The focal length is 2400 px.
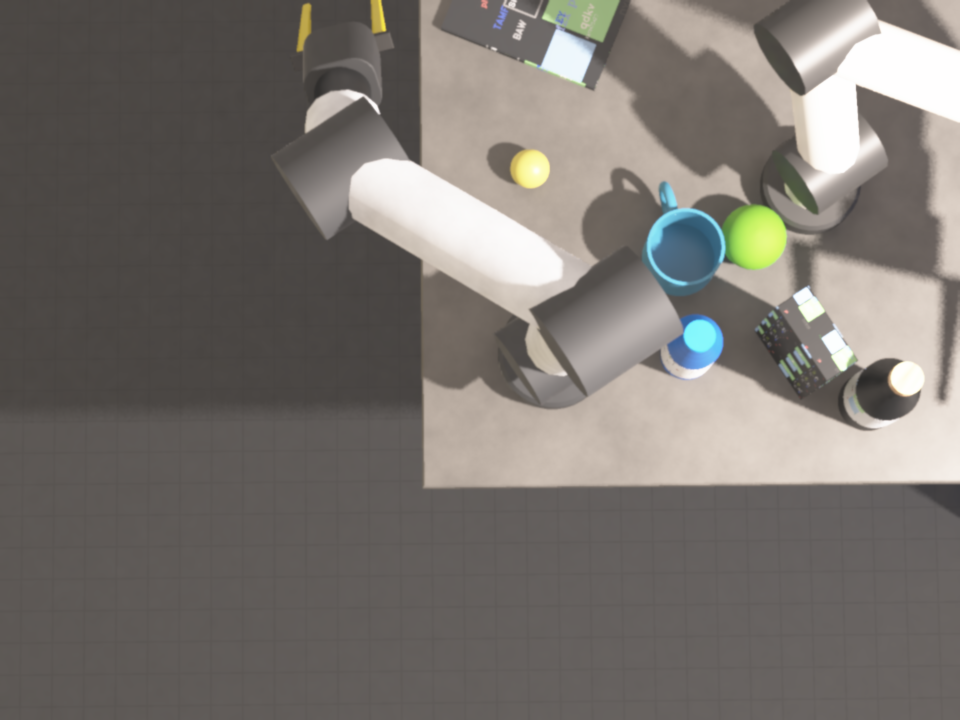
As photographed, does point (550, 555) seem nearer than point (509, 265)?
No

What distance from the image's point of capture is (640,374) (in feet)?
8.096

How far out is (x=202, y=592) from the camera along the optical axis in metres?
3.378

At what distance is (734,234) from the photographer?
242.6 cm

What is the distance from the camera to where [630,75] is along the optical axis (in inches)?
98.57

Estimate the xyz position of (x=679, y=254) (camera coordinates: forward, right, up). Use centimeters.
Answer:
(247.8, 20.6, 10.9)

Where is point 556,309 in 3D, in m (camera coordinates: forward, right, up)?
(1.891, 0.060, 0.040)

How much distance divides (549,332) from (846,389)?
61.7 cm

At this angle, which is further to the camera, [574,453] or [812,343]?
[574,453]

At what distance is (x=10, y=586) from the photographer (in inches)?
133.00

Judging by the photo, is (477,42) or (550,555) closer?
(477,42)

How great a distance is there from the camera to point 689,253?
2.478 meters

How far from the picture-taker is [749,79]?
250.4 cm

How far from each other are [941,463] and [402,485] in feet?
3.632

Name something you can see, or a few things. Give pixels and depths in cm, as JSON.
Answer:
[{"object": "ball", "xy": [529, 168], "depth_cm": 245.2}]

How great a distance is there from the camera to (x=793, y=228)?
2.463 meters

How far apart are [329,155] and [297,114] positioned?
149.8 centimetres

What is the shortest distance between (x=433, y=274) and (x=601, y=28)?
31.1 cm
